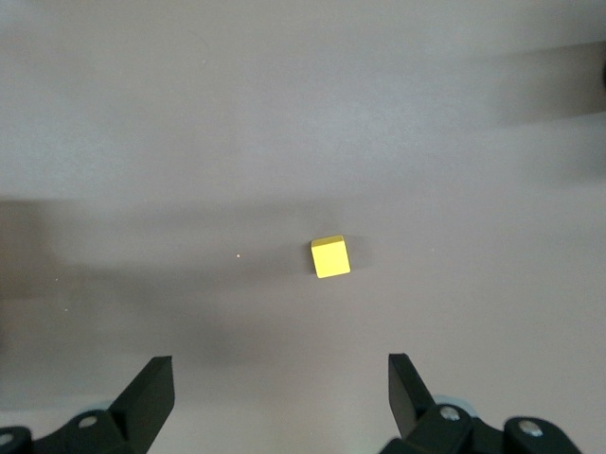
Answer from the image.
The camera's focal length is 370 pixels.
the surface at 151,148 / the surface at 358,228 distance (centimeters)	35
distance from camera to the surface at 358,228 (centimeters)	58
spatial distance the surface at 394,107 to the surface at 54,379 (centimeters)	74
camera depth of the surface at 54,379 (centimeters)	65
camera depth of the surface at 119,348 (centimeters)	63
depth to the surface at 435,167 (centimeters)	56
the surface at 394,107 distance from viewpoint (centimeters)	54
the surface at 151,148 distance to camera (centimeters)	57
